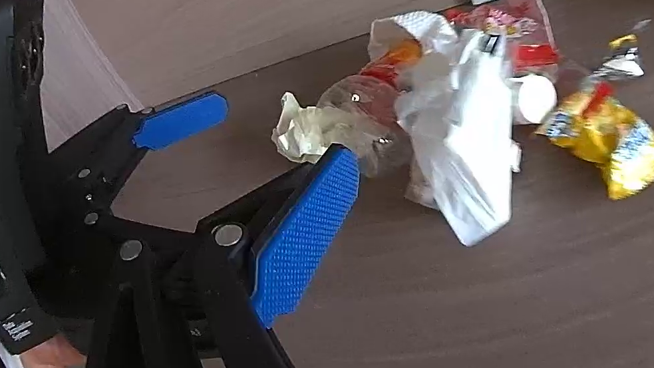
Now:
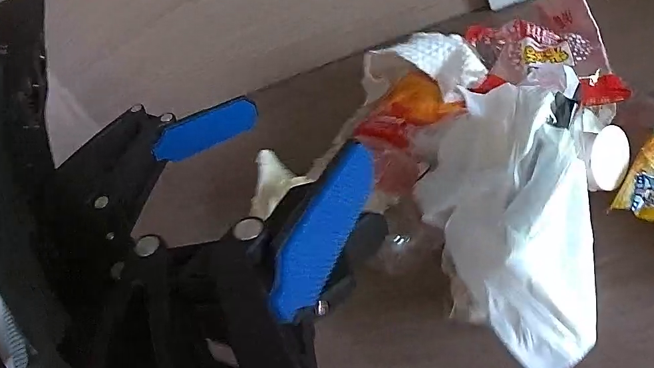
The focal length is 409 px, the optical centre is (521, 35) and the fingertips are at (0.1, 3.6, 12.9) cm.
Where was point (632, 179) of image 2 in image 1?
[552, 116]
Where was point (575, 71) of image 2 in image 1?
[520, 41]
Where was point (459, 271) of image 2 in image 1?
[415, 155]
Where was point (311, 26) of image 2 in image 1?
[330, 9]
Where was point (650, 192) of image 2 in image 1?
[563, 124]
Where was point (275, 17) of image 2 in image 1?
[302, 0]
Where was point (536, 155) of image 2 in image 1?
[467, 67]
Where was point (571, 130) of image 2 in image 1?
[492, 55]
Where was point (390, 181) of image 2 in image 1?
[379, 106]
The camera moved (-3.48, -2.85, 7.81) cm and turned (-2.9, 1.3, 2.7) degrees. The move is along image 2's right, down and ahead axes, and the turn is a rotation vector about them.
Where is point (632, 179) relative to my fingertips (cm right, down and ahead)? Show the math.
Same point in image 1: (552, 116)
Lens distortion: too large to triangulate
Estimated depth ≈ 17.5 cm
Right of the camera ≈ 5.1 cm
Down from the camera ≈ 6.6 cm
Offset = (right, down, depth) - fingertips = (5.1, 6.6, 17.5) - (0.1, 3.6, 12.9) = (5.0, 3.0, 4.6) cm
Between the fingers? no
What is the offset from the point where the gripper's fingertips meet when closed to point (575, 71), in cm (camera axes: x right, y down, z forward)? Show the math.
Same point in image 1: (520, 41)
Lens distortion: small
Without the rotation = (520, 41) rotated by (2.9, -1.3, -2.7) degrees = (511, 21)
Shift in x = 511 - 575 = -64 px
Pixels from centre = 511 - 521 = -10 px
Depth = (focal length × move right - pixels from centre × move ahead) / shift = (409 × (-3.48) - (-10) × 7.81) / (-64) = (-1423.32 - (-78.1)) / (-64) = -1345.22 / (-64) = 21.0 cm
Right of the camera = (x - centre x) × depth / focal length = (575 - 521) × 21.0 / 409 = 2.8 cm
Down from the camera = (y - centre y) × depth / focal length = (71 - 35) × 21.0 / 409 = 1.8 cm
Offset = (right, down, depth) - fingertips = (2.8, 1.8, 21.0) - (0.1, 3.6, 12.9) = (2.7, -1.8, 8.1) cm
Between the fingers? no
